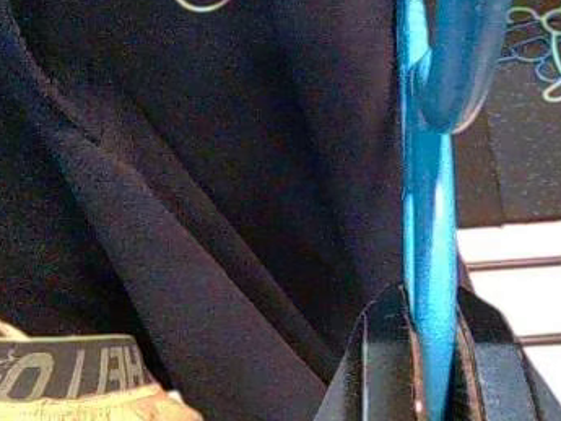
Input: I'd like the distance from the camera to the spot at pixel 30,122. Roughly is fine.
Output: 221 millimeters
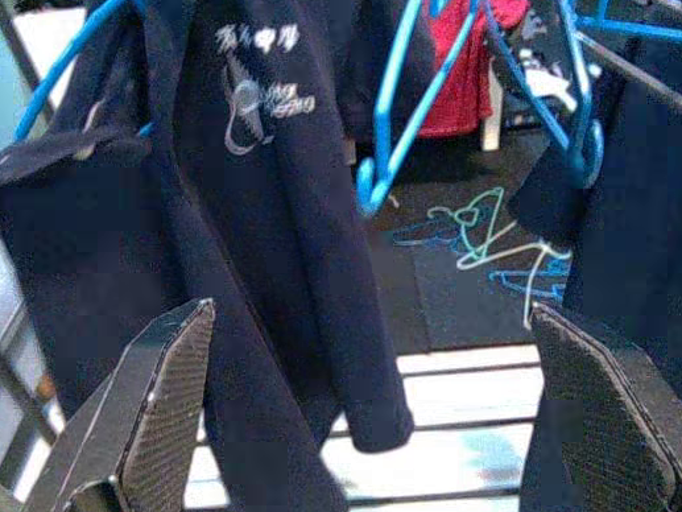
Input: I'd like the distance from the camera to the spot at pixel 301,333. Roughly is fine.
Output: 483 millimeters
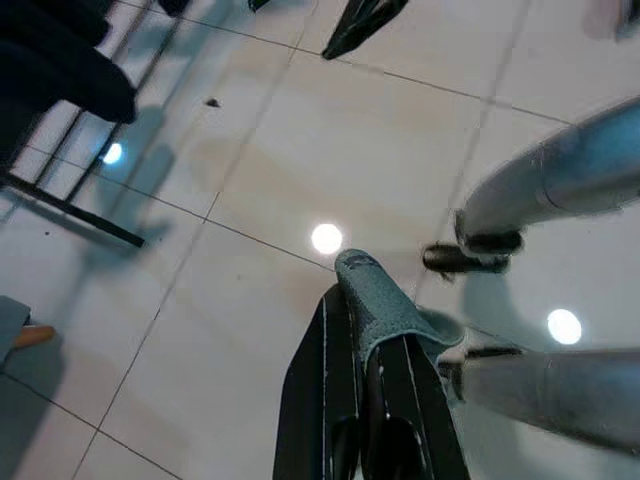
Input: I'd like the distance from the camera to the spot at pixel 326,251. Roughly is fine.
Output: 946 millimeters
